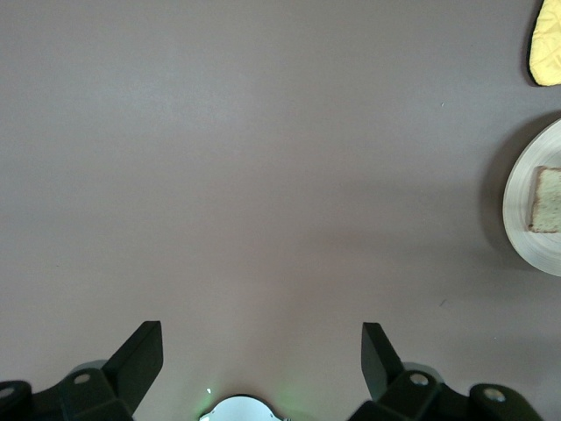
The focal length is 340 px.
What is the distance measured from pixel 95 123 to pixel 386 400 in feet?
2.174

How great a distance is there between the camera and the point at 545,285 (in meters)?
0.662

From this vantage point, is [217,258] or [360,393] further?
[360,393]

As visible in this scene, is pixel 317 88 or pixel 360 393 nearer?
pixel 317 88

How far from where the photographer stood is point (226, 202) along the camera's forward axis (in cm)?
63.1

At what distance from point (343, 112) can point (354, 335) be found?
438 mm

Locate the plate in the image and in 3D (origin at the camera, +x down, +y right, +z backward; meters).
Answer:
(526,175), at (-0.067, 0.423, -0.586)

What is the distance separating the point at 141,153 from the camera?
0.614 metres

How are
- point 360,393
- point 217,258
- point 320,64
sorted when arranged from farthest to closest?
point 360,393 > point 217,258 > point 320,64

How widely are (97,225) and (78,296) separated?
0.158 metres

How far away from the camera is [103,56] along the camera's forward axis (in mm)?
577

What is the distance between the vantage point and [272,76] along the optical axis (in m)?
0.580

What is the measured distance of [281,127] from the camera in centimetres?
59.9

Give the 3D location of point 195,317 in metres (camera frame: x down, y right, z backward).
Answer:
(0.208, -0.179, -0.687)

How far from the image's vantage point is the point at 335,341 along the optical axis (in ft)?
2.280

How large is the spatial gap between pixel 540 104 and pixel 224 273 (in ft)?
2.110

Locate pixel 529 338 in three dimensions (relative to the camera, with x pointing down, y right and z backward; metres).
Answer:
(0.255, 0.504, -0.688)

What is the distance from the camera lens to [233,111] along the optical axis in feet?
1.950
